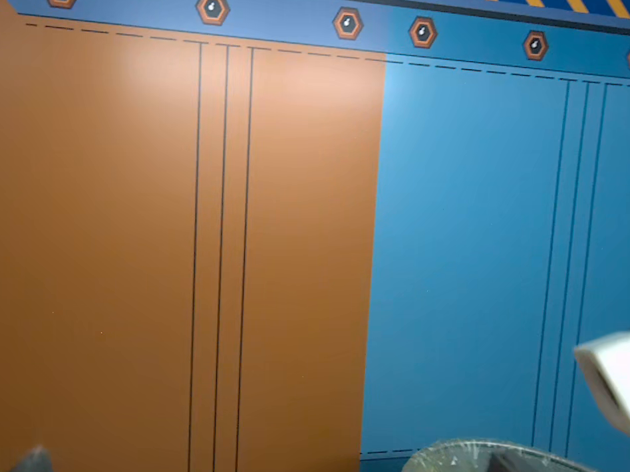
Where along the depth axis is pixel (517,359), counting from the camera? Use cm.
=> The range from the camera to pixel (517,359) is 81 centimetres.
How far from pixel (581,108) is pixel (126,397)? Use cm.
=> The segment joining pixel (126,397) and pixel (581,108) has a length of 84 centimetres.
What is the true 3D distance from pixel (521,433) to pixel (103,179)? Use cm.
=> In the real scene, pixel (521,433) and pixel (103,179) are separated by 80 centimetres, point to point.
